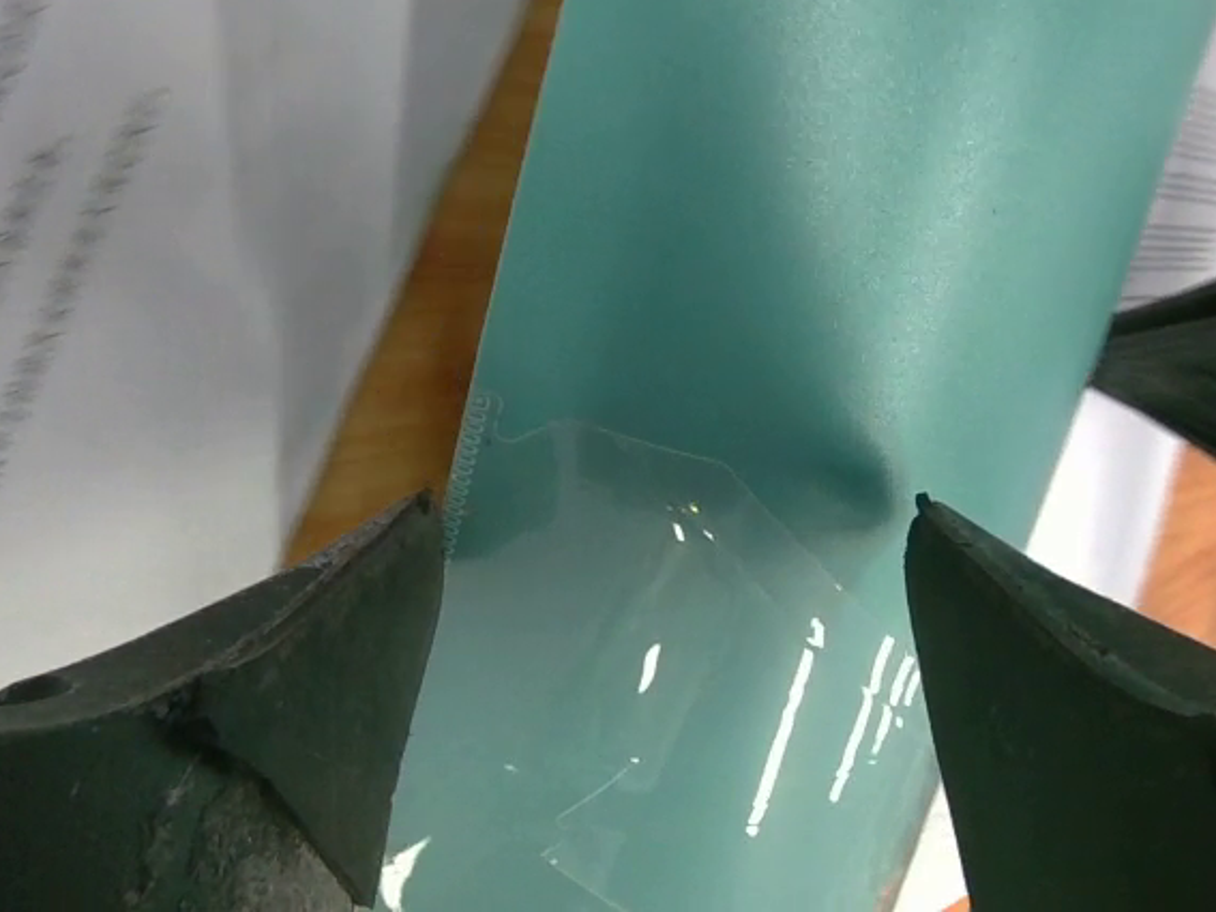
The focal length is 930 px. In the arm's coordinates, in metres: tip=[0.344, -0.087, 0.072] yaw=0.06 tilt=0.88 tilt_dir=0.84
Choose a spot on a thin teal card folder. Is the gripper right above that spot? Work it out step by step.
Thin teal card folder: at (871, 69)
Spot straight below the gripper: (641, 498)
Gap right in the image: about 0.032 m
Gap up in the image: about 0.068 m
Image right, in the arm's axes = (cos(yaw), sin(yaw)) = (cos(0.06), sin(0.06)) = (0.998, 0.060)
Image up, in the arm's axes = (-sin(yaw), cos(yaw)) = (-0.060, 0.998)
Move = gap right * image right + gap up * image up = 0.032 * (0.998, 0.060) + 0.068 * (-0.060, 0.998) = (0.028, 0.070) m
Goal = tip + move = (0.344, -0.087) + (0.028, 0.070) = (0.372, -0.017) m
Length of the move = sqrt(0.028^2 + 0.070^2) = 0.075 m
Lined up (within 0.02 m)? 0.075 >= 0.02, so no
